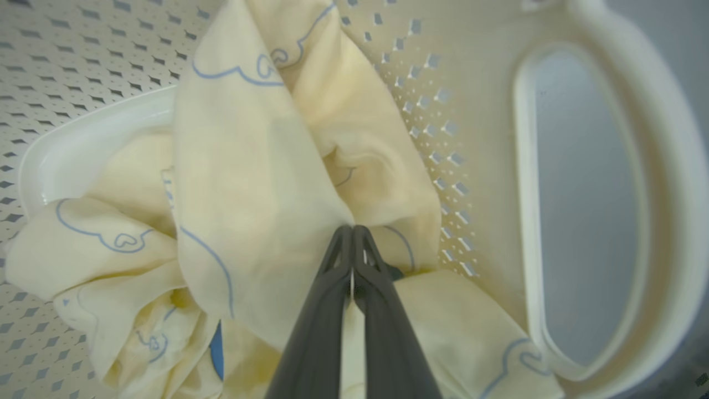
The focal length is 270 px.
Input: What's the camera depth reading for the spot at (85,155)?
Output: 17 centimetres
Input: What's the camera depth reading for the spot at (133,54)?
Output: 13 centimetres
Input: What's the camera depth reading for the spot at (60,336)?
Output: 17 centimetres
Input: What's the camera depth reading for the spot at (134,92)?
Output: 15 centimetres
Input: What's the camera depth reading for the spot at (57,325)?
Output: 17 centimetres
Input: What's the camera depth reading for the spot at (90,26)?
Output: 10 centimetres
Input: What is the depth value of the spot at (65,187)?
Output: 17 centimetres
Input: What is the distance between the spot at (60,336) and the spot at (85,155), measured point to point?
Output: 12 centimetres
